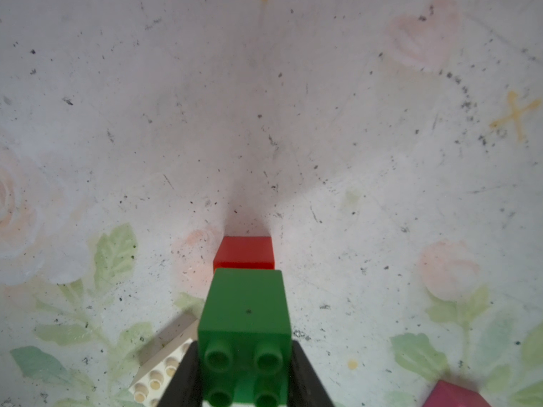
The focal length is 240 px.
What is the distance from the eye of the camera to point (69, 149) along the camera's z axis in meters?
0.140

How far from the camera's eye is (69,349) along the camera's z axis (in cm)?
16.6

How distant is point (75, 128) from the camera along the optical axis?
0.454 ft

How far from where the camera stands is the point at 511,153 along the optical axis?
0.509 ft

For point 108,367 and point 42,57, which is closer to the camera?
point 42,57

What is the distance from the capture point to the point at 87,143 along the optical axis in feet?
0.460

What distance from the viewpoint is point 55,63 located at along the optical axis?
132 millimetres

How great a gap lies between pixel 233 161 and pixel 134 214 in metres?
0.074

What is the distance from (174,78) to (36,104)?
0.291 feet

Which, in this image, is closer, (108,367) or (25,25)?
(25,25)

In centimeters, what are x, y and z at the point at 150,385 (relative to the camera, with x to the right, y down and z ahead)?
(-8.2, 11.5, 14.9)

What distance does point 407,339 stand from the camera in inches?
6.91

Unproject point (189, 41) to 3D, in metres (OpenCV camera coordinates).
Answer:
(-0.047, -0.085, 0.134)

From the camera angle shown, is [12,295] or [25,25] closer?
[25,25]

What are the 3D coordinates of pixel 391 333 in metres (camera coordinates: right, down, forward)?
(0.083, 0.085, 0.174)

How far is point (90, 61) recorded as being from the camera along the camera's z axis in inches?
5.22

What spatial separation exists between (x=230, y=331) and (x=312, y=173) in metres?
0.101

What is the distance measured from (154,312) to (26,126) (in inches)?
5.55

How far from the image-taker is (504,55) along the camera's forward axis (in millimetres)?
145

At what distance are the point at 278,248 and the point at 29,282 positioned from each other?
184 mm

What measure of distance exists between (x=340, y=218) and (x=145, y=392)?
172mm
